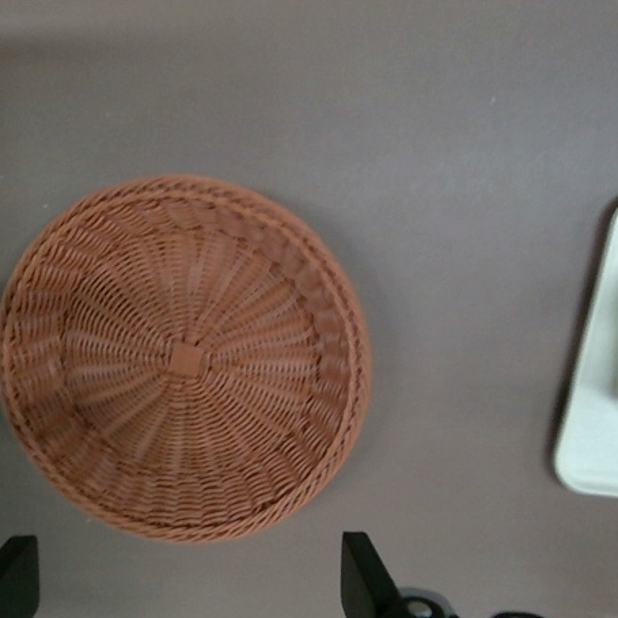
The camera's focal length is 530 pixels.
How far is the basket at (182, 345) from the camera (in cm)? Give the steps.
True size: about 29.1 cm
Edge pixels: (50, 225), (317, 492)
Size in pixels = sqrt((317 - 50)^2 + (492 - 225)^2) = 378 px
Distance = focal length * true size / size in pixels = 530 * 29.1 / 378 = 40.8 cm
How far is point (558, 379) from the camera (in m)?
0.454
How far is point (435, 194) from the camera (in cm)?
42.9
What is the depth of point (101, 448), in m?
0.462
